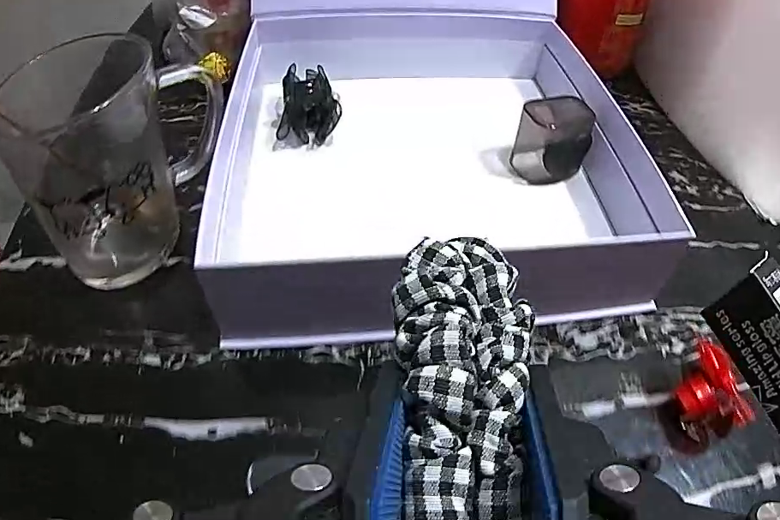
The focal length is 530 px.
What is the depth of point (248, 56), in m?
0.307
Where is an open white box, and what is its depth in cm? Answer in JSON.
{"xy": [419, 163], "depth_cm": 32.5}
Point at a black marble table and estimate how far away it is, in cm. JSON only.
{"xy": [120, 417], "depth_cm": 19.4}
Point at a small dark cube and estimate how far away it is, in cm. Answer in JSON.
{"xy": [550, 139], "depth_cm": 30.0}
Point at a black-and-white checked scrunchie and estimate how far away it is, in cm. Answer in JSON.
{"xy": [462, 340], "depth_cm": 10.7}
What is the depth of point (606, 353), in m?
0.254
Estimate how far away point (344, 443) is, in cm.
8.9
